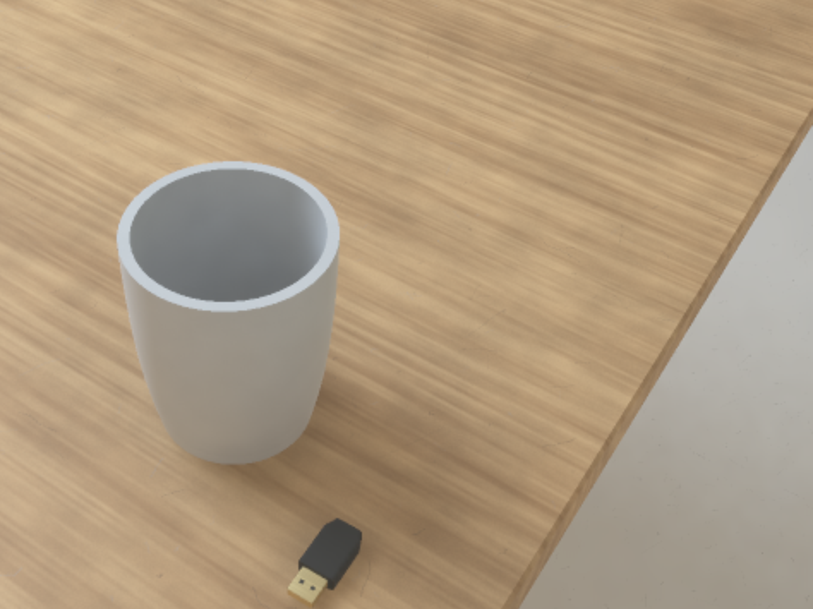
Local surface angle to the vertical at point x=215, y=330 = 0°
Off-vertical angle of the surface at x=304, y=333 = 1°
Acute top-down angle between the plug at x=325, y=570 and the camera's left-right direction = 61°
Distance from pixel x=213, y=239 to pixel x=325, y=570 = 15.3 cm
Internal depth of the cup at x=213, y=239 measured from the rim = 10.3 cm
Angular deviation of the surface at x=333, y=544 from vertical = 90°
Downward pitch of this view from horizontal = 46°
